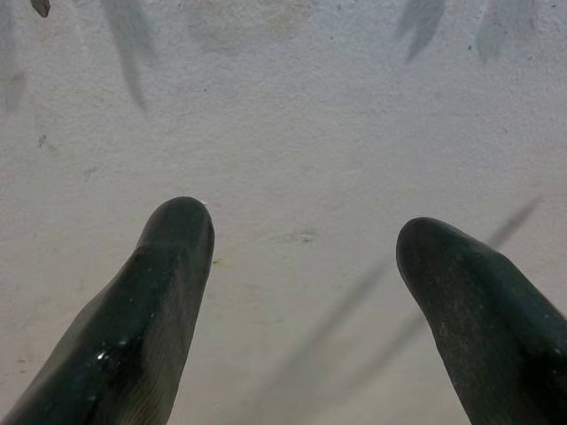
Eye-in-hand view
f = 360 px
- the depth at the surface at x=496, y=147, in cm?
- approx. 25.1 cm
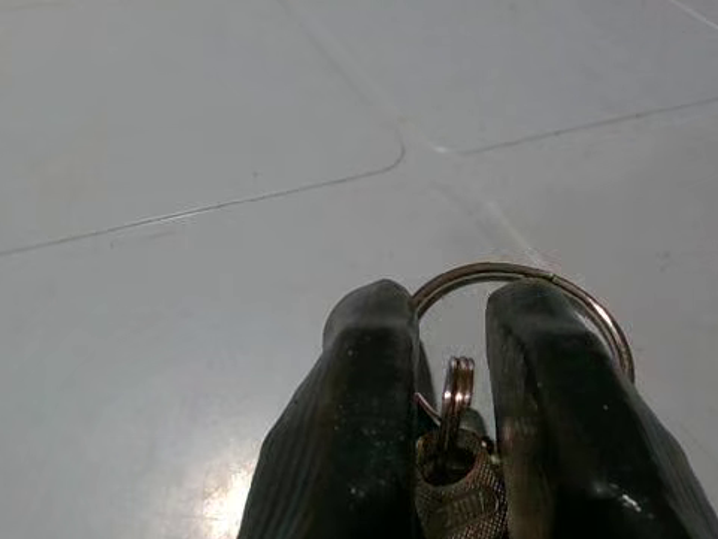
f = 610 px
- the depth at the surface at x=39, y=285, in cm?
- approx. 12.2 cm
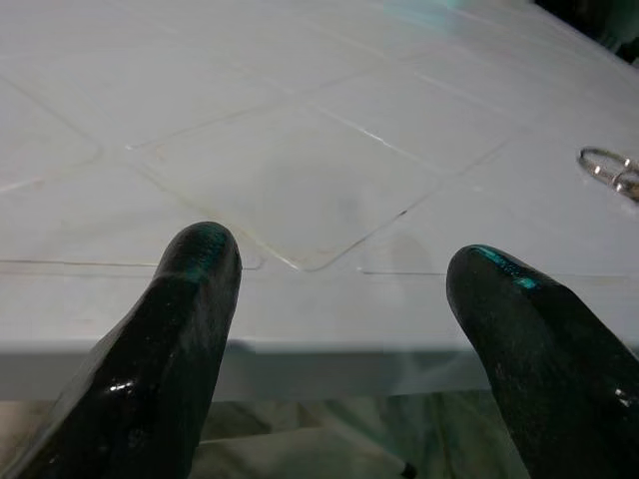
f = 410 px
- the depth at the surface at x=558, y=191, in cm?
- approx. 22.3 cm
